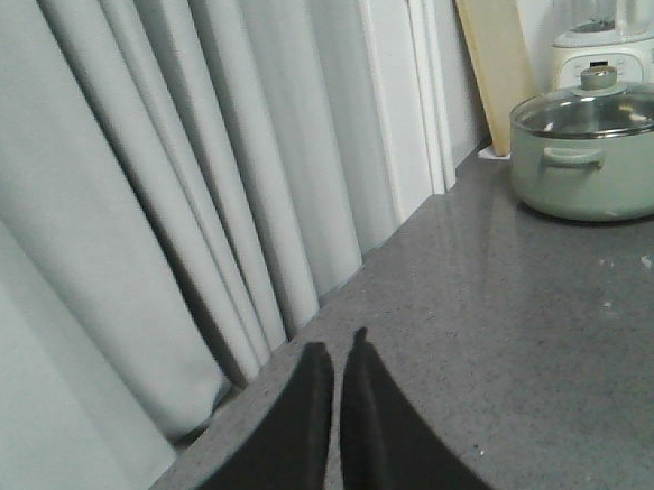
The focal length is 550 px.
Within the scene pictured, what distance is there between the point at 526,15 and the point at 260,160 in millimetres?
731

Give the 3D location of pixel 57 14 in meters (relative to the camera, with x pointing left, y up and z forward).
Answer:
(0.200, 0.172, 0.413)

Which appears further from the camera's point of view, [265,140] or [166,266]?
[265,140]

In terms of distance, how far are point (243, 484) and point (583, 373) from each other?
52.6 cm

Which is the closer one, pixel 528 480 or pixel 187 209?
pixel 528 480

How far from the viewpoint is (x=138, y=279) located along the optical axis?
520mm

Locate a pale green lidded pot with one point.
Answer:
[607,146]

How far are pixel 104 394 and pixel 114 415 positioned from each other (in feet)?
0.078

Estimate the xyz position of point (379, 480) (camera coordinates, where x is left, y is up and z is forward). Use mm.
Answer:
(-6, -28, 68)

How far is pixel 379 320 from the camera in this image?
0.660 meters

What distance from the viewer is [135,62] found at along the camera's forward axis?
0.463 metres

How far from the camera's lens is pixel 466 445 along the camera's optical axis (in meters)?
0.478

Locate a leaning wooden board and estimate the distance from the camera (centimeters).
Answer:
(495, 56), 96.3 centimeters

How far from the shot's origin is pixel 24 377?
0.408m

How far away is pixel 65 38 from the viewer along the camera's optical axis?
42.3 centimetres

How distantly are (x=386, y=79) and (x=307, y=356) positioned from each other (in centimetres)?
73.5

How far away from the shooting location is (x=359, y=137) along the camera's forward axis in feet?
2.567

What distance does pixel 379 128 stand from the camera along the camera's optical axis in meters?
0.802

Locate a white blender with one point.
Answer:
[607, 35]

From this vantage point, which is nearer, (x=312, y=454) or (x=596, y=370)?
(x=312, y=454)
